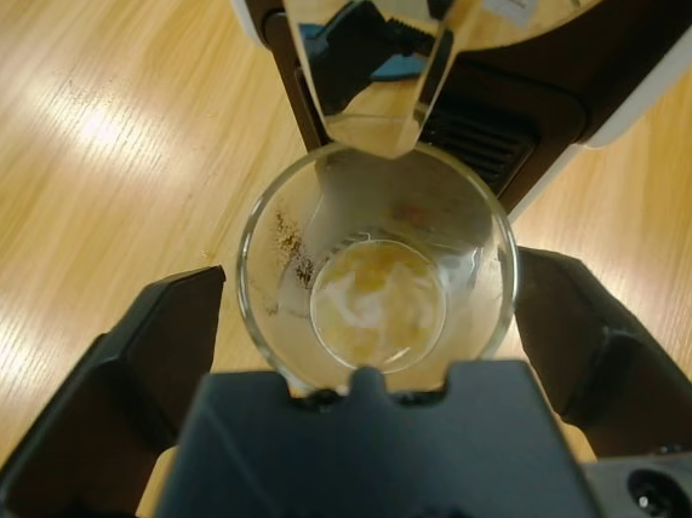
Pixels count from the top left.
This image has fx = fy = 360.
(1) What's the distance to the spot at pixel (x=39, y=396) from the camera position?
Solution: 197 millimetres
(2) Quick one: depth of the spot at pixel (x=490, y=384)?
Solution: 51 millimetres
(3) Which is at less depth: the spot at pixel (x=200, y=56) or the spot at pixel (x=72, y=447)?
Solution: The spot at pixel (x=72, y=447)
(4) camera to the spot at pixel (x=575, y=322) distance pls
Solution: 79 millimetres
(5) The spot at pixel (x=72, y=447) to the spot at pixel (x=560, y=488), how far?
Solution: 76 millimetres
(6) Next, the distance between the spot at pixel (x=490, y=384) and the spot at pixel (x=575, y=322).
Solution: 42 millimetres
(7) which one is more distant the spot at pixel (x=560, y=488) or the spot at pixel (x=618, y=255)
Solution: The spot at pixel (x=618, y=255)
